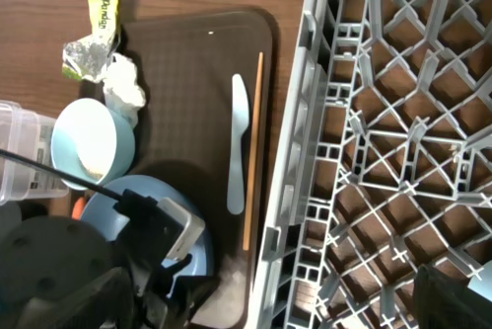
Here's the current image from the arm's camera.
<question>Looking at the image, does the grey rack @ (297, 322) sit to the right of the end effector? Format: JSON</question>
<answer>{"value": true}</answer>
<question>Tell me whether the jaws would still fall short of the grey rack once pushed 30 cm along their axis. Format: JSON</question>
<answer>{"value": false}</answer>
